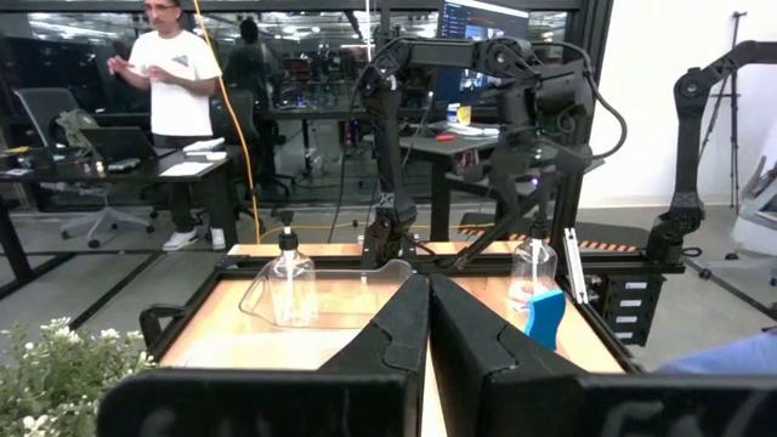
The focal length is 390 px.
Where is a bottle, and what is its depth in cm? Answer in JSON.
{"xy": [293, 267], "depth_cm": 58.0}
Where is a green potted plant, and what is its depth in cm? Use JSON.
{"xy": [66, 368], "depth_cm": 32.3}
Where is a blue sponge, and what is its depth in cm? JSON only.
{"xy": [549, 302], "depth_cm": 58.8}
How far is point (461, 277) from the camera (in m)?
0.844
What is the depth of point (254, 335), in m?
0.665
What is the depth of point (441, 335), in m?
0.084
